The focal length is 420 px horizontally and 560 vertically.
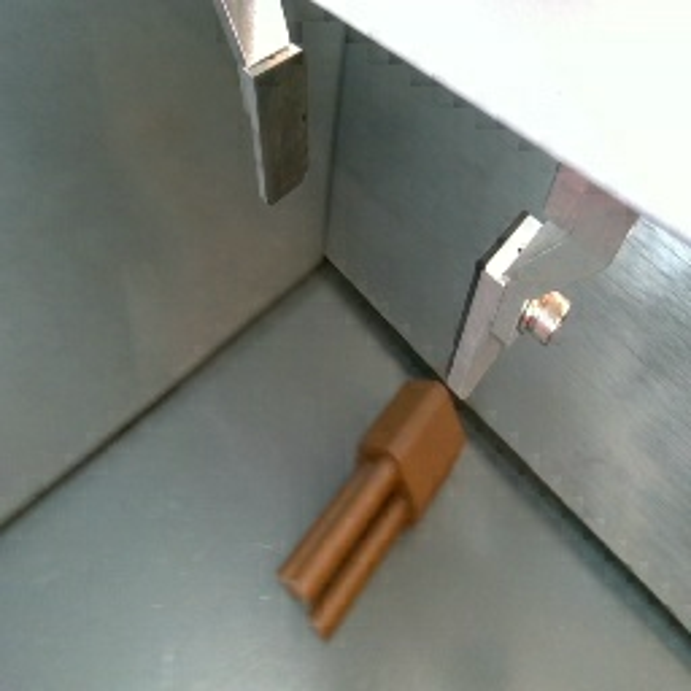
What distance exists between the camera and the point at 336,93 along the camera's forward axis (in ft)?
0.93

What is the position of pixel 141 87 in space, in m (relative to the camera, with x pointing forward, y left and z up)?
(0.219, 0.102, 0.102)

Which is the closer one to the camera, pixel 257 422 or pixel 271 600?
pixel 271 600

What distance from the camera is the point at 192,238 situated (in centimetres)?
23.9

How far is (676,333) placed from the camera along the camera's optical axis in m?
0.20

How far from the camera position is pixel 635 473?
201 millimetres

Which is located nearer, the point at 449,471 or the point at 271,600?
the point at 271,600

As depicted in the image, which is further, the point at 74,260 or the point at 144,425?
the point at 144,425

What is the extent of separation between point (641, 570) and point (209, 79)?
0.29 meters

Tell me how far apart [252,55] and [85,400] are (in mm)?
164

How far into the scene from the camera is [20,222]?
0.639 feet

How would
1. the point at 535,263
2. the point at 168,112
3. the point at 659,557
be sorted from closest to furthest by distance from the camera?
the point at 535,263 < the point at 659,557 < the point at 168,112

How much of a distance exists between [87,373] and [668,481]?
0.28m

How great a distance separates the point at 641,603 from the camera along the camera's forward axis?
8.06 inches

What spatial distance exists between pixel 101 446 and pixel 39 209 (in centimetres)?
9.5

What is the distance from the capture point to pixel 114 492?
0.21 metres

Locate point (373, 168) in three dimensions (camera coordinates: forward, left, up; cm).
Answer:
(27.3, -2.4, 8.7)

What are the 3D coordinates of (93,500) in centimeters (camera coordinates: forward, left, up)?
(21.3, 12.4, -5.8)

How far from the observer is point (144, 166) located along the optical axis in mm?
222

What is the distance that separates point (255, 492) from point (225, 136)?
15.3 cm

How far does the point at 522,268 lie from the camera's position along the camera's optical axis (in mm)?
101

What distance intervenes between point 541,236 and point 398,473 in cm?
11.6

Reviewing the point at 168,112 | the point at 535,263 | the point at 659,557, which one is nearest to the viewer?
the point at 535,263
